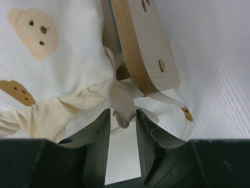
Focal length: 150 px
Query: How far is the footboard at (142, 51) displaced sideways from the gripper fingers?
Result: Right: 14 mm.
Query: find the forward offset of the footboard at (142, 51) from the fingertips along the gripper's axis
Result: 5 mm.
